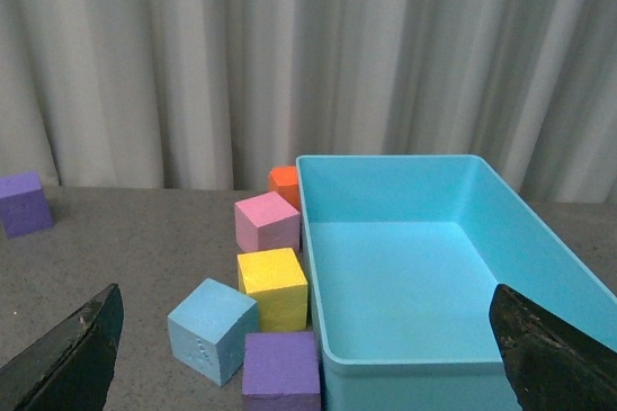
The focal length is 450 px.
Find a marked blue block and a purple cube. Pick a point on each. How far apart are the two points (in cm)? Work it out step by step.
Marked blue block: pixel (208, 325), depth ≈ 39.4 cm
Purple cube: pixel (280, 375), depth ≈ 34.5 cm
Difference in the image plane ≈ 6.6 cm
Depth difference = 39.4 - 34.5 = 4.9 cm
Straight-line distance = sqrt(difference in the image plane^2 + depth difference^2) = sqrt(6.6^2 + 4.9^2) = 8.2 cm
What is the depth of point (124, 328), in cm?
46.8
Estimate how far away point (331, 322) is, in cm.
46.9
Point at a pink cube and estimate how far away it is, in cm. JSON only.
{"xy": [266, 221], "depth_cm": 52.4}
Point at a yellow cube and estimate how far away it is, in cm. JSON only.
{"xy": [271, 277], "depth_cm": 44.1}
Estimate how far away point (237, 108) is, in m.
0.68
